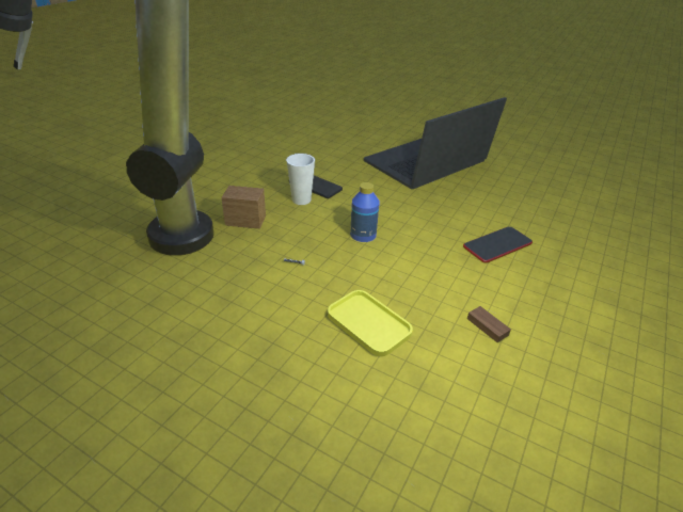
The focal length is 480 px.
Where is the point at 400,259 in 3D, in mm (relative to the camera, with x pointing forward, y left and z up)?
(1064, -130, -8)

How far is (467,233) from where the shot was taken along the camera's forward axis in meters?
1.16

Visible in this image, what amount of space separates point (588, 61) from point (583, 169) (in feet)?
4.12

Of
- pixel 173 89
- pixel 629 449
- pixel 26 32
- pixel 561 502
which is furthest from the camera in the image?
pixel 26 32

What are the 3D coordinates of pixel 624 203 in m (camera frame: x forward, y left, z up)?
(1.291, -0.756, 0.141)

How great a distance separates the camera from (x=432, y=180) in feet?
4.41

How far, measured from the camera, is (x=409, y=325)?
88.8 centimetres

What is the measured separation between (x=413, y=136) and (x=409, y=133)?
0.067 ft

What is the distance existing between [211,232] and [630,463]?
0.88 m

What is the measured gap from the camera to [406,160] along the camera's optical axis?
4.659 ft

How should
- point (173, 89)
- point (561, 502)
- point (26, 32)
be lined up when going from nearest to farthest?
1. point (561, 502)
2. point (173, 89)
3. point (26, 32)

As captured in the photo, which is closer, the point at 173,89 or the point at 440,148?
the point at 173,89

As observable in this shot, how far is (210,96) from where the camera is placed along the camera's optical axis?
1.82 m

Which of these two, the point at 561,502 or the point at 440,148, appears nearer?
the point at 561,502

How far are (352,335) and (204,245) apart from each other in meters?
0.41

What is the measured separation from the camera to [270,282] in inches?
39.00

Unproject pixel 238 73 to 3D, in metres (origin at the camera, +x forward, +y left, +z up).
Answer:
(2.049, 0.436, 0.775)

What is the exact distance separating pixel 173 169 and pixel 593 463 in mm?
857

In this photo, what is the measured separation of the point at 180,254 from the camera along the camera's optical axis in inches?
41.14

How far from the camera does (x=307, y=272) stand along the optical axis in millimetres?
1019

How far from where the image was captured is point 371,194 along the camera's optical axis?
1.06 metres

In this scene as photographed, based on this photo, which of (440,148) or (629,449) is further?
(440,148)

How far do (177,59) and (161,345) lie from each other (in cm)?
49.6
